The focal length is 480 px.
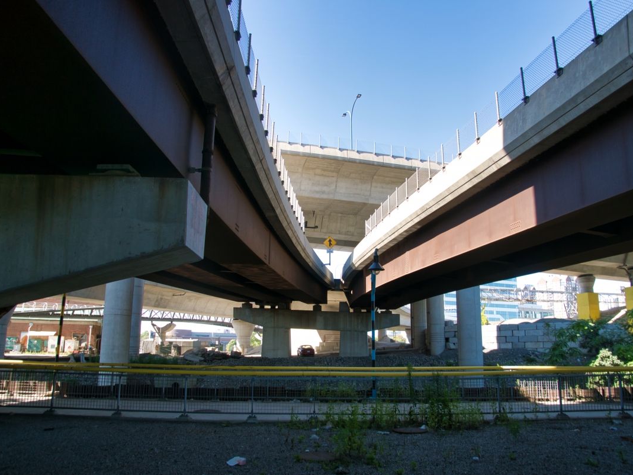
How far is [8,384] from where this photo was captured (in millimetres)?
11585

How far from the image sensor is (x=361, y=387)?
43.8ft

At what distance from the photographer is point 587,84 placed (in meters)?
8.00

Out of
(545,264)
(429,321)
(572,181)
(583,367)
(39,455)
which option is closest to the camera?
(39,455)

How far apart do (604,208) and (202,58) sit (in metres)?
7.66

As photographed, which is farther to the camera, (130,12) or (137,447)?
(137,447)

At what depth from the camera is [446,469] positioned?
6407 millimetres

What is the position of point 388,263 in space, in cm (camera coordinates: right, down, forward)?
(310, 113, 2055)

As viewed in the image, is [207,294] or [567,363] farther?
[207,294]

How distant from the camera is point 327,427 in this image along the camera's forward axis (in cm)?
976

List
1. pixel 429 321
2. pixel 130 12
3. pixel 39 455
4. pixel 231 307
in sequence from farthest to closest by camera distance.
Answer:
pixel 231 307 > pixel 429 321 > pixel 39 455 > pixel 130 12

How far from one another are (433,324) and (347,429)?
111ft

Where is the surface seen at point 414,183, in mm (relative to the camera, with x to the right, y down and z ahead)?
(3319, -1816, 16278)

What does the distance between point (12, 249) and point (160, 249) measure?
7.95ft

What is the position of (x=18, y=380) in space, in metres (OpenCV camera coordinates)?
(-7.15, 3.44, 11.68)

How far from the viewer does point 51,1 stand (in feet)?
13.6

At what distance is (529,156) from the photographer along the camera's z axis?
33.4 ft

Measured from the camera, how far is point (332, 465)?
6.49 meters

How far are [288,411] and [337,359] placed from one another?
23.9m

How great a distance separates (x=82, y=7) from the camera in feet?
15.1

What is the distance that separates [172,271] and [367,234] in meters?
8.81

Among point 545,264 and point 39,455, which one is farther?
point 545,264

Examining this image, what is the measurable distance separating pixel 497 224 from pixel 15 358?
4215 centimetres
